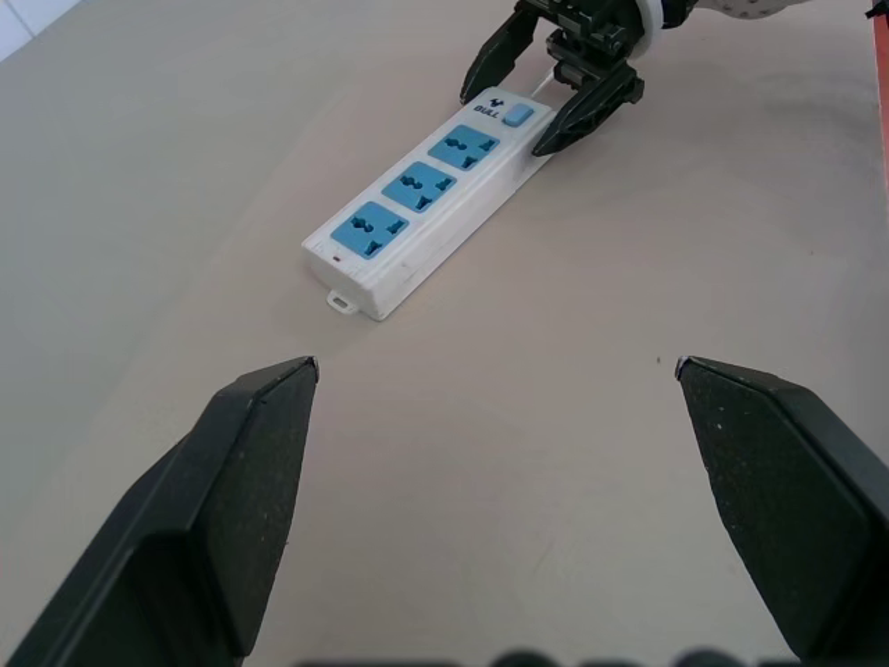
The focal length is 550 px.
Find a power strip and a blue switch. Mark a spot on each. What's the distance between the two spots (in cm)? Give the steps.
Power strip: pixel (381, 246), depth: about 30.1 cm
Blue switch: pixel (520, 111), depth: about 34.4 cm
Difference in the image plane: about 12.4 cm
Depth difference = 34.4 - 30.1 = 4.3 cm
Total distance = sqrt(difference in the image plane^2 + depth difference^2) = sqrt(12.4^2 + 4.3^2) = 13.1 cm
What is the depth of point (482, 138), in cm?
33.8
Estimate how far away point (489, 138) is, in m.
0.337
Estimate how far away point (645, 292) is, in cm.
29.6
